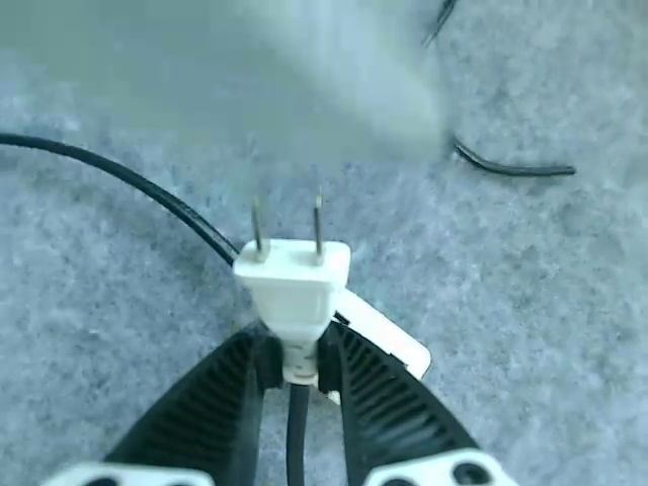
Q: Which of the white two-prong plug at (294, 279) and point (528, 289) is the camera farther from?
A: point (528, 289)
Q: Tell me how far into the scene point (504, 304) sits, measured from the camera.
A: 0.162 metres
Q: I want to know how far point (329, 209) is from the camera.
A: 0.162 metres
